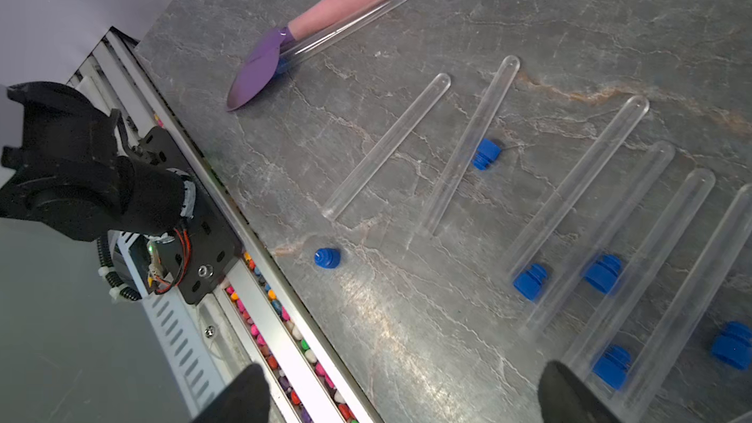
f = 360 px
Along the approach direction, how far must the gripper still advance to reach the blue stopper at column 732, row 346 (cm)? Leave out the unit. 7.4
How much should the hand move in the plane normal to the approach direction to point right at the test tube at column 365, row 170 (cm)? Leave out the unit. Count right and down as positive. [-3.3, 3.7]
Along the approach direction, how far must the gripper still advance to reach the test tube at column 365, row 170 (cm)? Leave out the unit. 21.3
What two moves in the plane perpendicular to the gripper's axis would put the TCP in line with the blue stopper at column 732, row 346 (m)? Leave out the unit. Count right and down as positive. [0.177, 0.071]
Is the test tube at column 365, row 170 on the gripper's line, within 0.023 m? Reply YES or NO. NO
